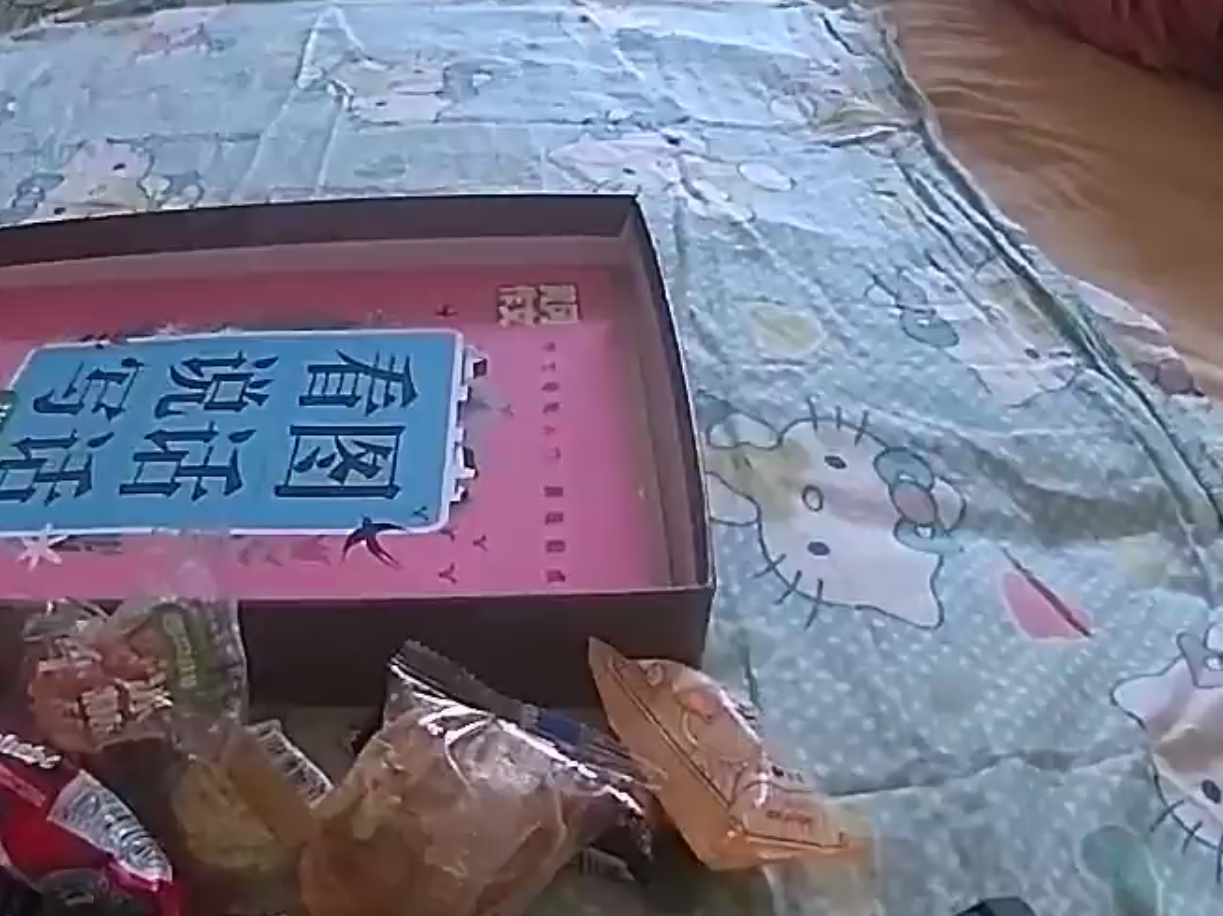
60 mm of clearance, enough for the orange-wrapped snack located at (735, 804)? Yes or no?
Yes

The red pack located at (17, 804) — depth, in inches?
The depth is 9.1 in.

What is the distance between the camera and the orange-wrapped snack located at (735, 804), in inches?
That's 9.0 in.

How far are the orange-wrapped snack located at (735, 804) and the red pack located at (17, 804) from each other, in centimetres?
15.2 cm or so.

